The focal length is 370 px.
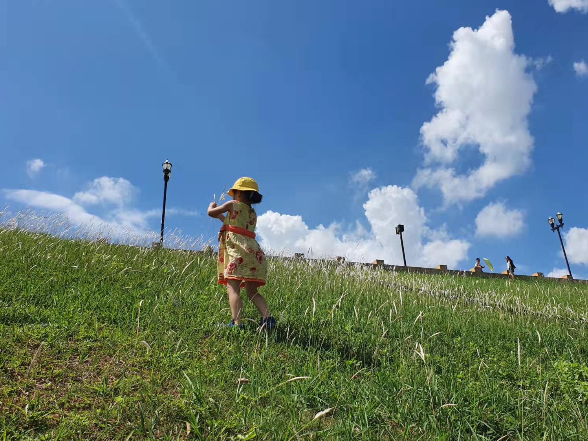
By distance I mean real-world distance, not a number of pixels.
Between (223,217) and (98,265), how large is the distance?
118 inches

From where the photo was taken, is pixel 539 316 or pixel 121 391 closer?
pixel 121 391

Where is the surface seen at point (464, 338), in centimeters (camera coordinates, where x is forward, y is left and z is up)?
(543, -252, -175)

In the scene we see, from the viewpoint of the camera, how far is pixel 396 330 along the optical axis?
5.20 m

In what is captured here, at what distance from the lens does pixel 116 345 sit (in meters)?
3.77

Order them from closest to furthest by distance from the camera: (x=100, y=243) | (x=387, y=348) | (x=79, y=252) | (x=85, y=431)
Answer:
(x=85, y=431) → (x=387, y=348) → (x=79, y=252) → (x=100, y=243)

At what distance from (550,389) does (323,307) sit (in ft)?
10.4

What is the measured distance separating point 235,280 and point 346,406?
208cm

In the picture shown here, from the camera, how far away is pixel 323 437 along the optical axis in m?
2.71

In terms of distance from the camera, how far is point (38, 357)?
3.30 m

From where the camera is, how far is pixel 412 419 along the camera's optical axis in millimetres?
3076

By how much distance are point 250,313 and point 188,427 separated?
2.80m

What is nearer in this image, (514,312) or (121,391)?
(121,391)

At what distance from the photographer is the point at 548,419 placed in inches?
134

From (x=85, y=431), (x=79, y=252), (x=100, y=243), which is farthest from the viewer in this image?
(x=100, y=243)

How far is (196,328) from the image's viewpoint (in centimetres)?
444

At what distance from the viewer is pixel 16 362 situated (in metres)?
3.11

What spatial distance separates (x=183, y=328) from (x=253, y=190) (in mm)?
2010

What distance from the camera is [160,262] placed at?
25.9 ft

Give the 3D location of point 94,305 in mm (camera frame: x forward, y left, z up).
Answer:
(4677, 2563, -1093)

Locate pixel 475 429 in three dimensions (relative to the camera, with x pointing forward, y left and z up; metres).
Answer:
(3.07, -1.52, -1.75)

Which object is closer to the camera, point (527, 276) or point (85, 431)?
point (85, 431)

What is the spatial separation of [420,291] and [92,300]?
7.14m
